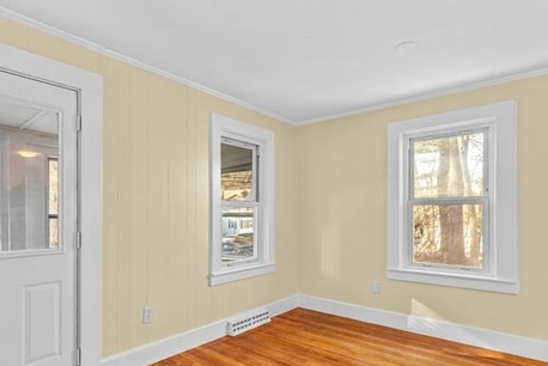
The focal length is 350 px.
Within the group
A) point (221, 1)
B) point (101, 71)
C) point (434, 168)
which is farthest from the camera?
point (434, 168)

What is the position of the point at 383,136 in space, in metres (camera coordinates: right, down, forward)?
(1.15, -0.48, 3.98)

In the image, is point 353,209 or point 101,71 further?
point 353,209

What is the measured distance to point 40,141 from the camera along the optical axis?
2.14 metres

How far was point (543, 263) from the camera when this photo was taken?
311 cm

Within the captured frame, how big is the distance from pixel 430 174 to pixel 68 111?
332 cm

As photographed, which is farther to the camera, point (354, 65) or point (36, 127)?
point (354, 65)

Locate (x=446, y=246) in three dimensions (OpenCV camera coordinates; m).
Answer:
(1.67, 0.64, 3.63)

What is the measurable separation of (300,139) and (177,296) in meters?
2.57

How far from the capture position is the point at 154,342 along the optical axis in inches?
105

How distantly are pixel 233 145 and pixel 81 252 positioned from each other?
6.57 feet

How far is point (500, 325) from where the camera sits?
3227 millimetres

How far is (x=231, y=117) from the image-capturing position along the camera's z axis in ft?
12.0

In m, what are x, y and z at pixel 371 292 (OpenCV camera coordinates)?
(1.05, 1.21, 3.92)

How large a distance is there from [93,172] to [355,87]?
2.44 m

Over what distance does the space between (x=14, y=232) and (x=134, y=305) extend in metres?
1.00

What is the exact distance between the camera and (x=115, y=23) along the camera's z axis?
220 centimetres

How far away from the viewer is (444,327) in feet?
11.4

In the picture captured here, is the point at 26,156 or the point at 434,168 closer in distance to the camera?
the point at 26,156

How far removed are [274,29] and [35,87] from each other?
155cm

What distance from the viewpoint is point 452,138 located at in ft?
12.1

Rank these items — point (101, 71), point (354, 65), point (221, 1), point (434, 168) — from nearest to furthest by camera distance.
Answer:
point (221, 1) → point (101, 71) → point (354, 65) → point (434, 168)

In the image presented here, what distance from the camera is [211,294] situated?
3.26m
